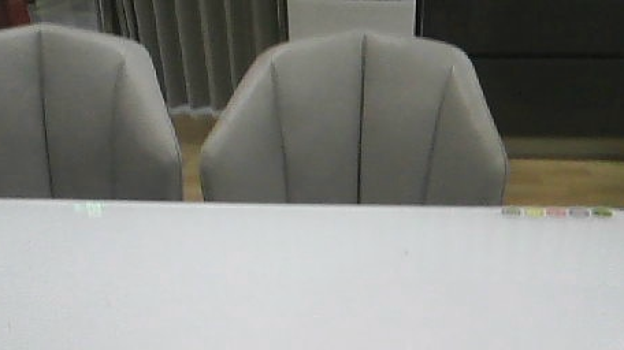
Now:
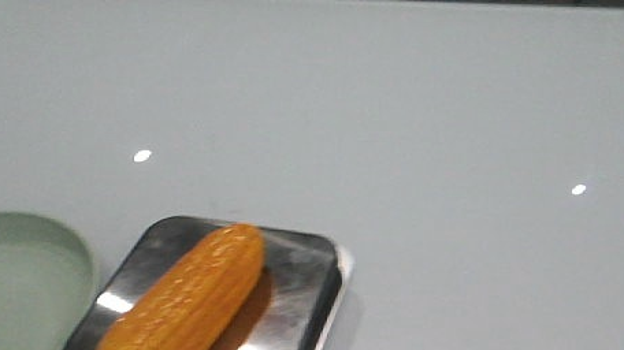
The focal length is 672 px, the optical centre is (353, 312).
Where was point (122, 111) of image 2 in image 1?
out of view
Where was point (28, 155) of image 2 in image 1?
out of view
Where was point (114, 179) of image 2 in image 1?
out of view
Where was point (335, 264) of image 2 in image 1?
out of view
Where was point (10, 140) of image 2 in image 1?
out of view
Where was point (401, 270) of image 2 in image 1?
out of view
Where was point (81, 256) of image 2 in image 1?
out of view
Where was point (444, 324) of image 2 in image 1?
out of view
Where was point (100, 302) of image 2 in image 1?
out of view
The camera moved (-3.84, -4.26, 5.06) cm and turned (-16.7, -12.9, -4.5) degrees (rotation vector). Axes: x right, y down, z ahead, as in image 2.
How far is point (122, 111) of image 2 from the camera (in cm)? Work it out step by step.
Match in image 1: out of view, so can't triangulate
Depth ≈ 63.9 cm
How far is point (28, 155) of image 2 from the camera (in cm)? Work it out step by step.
Match in image 1: out of view, so can't triangulate
Depth ≈ 59.9 cm
